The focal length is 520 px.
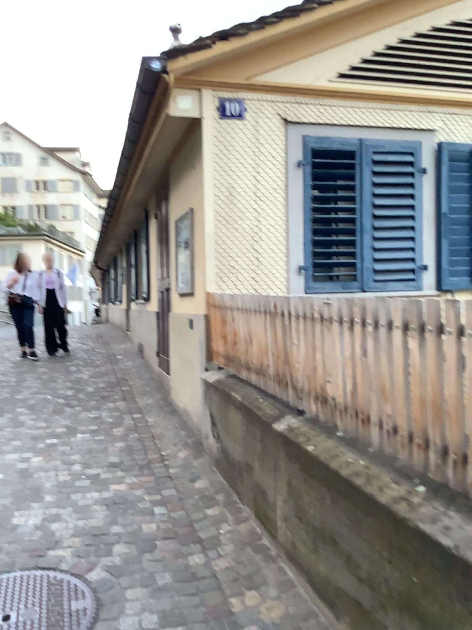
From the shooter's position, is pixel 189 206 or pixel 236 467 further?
pixel 189 206

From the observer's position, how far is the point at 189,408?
15.0 feet

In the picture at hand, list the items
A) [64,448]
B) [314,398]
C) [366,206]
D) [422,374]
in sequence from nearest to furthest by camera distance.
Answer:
[422,374] → [314,398] → [64,448] → [366,206]

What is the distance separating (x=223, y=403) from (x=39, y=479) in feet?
4.36

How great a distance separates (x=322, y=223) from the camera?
170 inches

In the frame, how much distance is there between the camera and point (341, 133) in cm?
432

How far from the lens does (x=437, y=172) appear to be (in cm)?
447

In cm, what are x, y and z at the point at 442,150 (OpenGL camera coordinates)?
(178, 135, -446)

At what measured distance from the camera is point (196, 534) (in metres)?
2.77

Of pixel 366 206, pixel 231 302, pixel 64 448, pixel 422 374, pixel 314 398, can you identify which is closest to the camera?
pixel 422 374

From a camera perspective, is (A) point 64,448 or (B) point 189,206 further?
(B) point 189,206

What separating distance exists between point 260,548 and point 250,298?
131cm

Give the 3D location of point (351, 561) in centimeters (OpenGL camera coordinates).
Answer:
(42, -91, -187)

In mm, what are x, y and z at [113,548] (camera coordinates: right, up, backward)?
(-614, -1210, -2621)

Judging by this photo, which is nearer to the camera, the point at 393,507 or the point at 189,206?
the point at 393,507

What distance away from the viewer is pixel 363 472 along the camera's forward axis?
1.84 metres

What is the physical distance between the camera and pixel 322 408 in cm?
227

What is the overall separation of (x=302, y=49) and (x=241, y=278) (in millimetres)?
1933

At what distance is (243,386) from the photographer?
325cm

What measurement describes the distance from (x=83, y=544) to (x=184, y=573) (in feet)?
1.92

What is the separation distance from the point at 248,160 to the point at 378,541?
3.16 m

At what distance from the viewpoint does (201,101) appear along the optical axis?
13.3 feet

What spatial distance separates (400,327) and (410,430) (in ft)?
1.09
